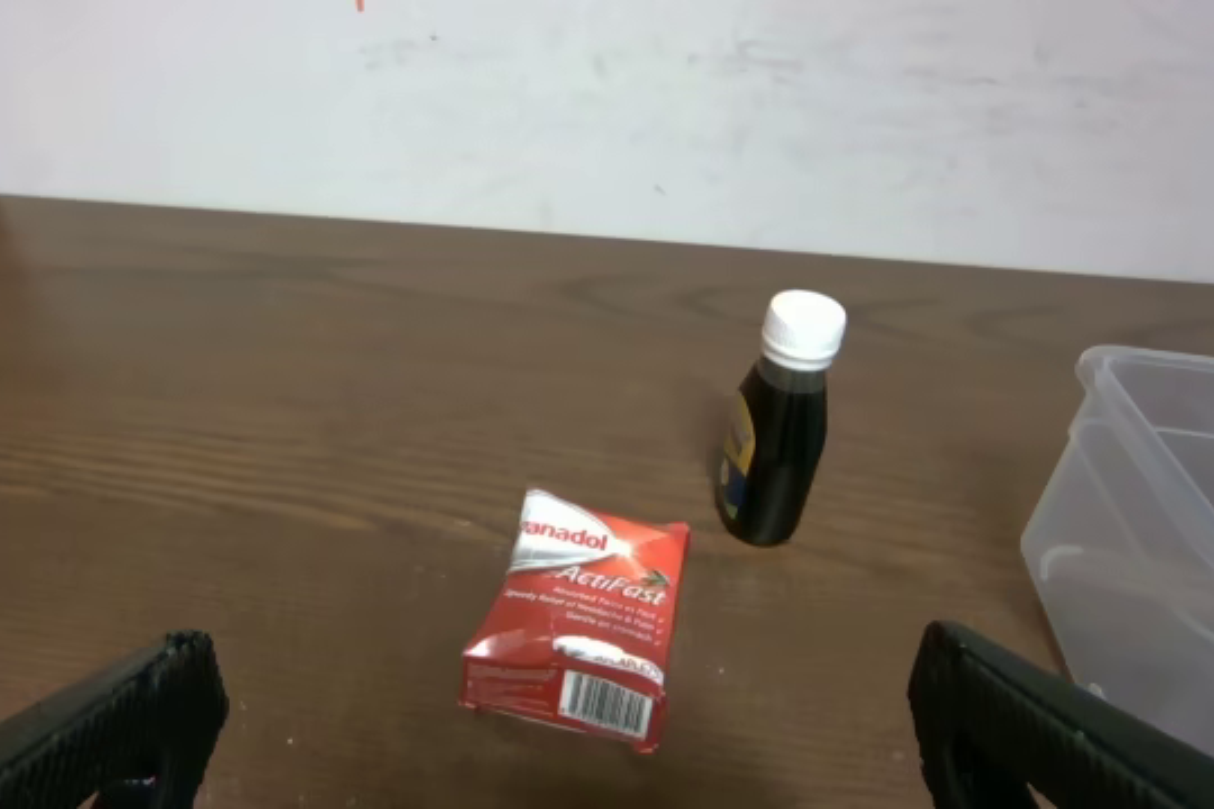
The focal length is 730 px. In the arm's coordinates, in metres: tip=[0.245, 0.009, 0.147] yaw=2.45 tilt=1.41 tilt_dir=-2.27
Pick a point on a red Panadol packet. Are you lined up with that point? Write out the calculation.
Red Panadol packet: pixel (567, 655)
Going straight down, the gripper lands: below the image
Offset right in the image ~ 0.013 m
Offset up in the image ~ 0.090 m
Image right, in the arm's axes = (cos(yaw), sin(yaw)) = (cos(2.45), sin(2.45)) = (-0.770, 0.638)
Image up, in the arm's axes = (-sin(yaw), cos(yaw)) = (-0.638, -0.770)
Move = offset right * image right + offset up * image up = 0.013 * (-0.770, 0.638) + 0.090 * (-0.638, -0.770) = (-0.067, -0.061) m
Target = tip + move = (0.245, 0.009) + (-0.067, -0.061) = (0.178, -0.052) m
Length of the move = sqrt((-0.067)**2 + (-0.061)**2) = 0.091 m
Lined up (within 0.02 m)? 0.091 >= 0.02, so no
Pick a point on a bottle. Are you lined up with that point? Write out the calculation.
Bottle: pixel (781, 403)
Going straight down, the gripper lands: below the image
Offset right in the image ~ 0.095 m
Offset up in the image ~ 0.175 m
Image right, in the arm's axes = (cos(yaw), sin(yaw)) = (cos(2.45), sin(2.45)) = (-0.770, 0.638)
Image up, in the arm's axes = (-sin(yaw), cos(yaw)) = (-0.638, -0.770)
Move = offset right * image right + offset up * image up = 0.095 * (-0.770, 0.638) + 0.175 * (-0.638, -0.770) = (-0.185, -0.074) m
Target = tip + move = (0.245, 0.009) + (-0.185, -0.074) = (0.060, -0.065) m
Length of the move = sqrt((-0.185)**2 + (-0.074)**2) = 0.199 m
Lined up (within 0.02 m)? 0.199 >= 0.02, so no
